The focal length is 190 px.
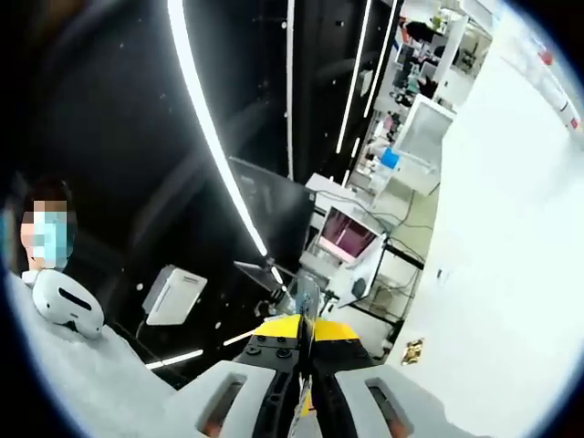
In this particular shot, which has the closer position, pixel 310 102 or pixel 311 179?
pixel 310 102

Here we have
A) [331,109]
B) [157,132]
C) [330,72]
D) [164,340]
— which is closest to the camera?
[157,132]

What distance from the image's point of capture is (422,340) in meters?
0.308

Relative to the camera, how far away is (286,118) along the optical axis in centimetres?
282.5

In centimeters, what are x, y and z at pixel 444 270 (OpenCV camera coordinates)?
(34.6, 10.2, 37.7)

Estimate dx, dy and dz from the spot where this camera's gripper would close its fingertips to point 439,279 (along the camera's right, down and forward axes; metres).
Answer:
(0.324, 0.070, 0.255)

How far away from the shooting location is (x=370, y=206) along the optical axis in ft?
12.523

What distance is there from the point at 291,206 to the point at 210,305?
3578 millimetres

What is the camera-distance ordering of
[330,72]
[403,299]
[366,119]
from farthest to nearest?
[366,119]
[330,72]
[403,299]

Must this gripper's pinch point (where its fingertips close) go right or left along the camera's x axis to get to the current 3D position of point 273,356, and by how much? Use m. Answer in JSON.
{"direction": "left", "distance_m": 0.024}

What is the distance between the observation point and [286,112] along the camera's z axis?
2.722 metres

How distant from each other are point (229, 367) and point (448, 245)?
0.550m

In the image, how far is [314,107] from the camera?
3.364 metres

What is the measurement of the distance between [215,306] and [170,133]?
11.069 feet

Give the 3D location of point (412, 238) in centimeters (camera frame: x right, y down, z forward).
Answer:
(166.3, 14.6, 262.7)

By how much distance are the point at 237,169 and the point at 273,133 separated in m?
2.577

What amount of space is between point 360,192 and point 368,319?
2.965 m

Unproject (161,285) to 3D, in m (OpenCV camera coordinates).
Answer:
(-1.695, 0.665, 1.763)

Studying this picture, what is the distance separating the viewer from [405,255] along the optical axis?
0.830m

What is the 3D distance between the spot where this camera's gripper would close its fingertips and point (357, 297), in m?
0.537

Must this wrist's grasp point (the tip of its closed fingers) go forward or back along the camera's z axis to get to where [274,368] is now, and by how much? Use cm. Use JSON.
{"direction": "back", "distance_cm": 7.0}

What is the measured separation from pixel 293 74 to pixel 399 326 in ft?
11.605

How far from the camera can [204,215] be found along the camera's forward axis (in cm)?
243.6

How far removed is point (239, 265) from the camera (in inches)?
53.05

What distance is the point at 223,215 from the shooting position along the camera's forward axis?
2.775 m

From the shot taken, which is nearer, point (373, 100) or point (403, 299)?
point (403, 299)

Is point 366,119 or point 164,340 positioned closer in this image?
point 164,340
